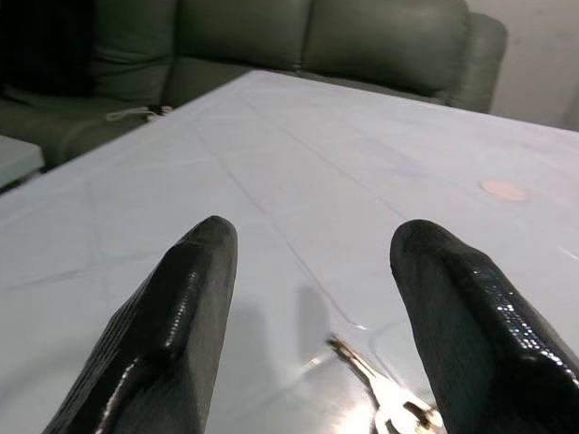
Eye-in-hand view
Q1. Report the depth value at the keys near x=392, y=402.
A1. About 0.156 metres from the camera.

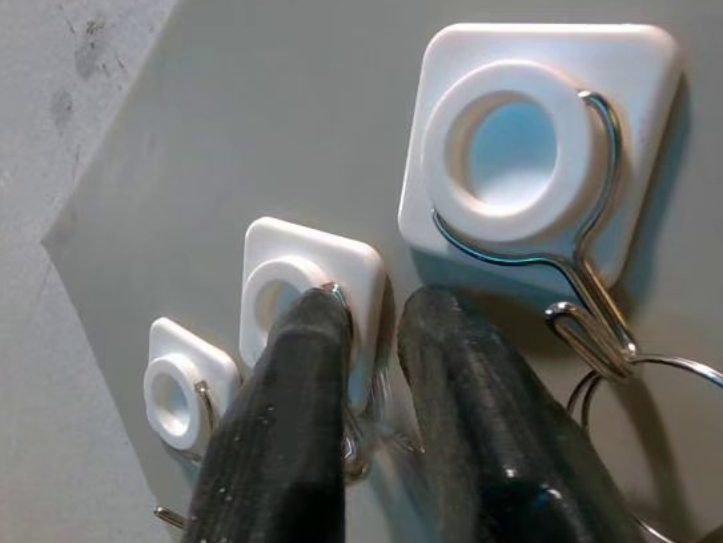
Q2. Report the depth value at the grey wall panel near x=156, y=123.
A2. About 0.173 metres from the camera.

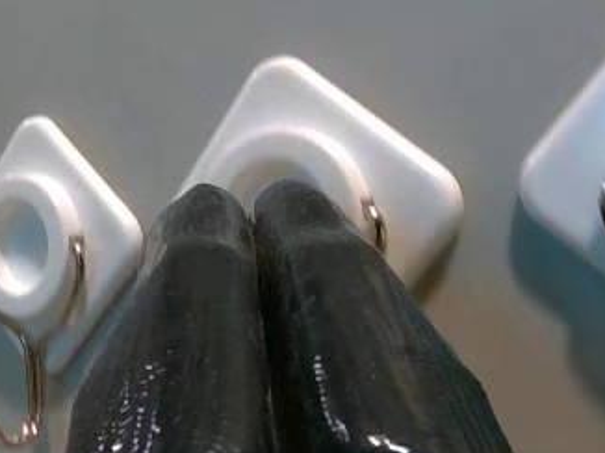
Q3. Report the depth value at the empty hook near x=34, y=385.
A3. About 0.166 metres from the camera.

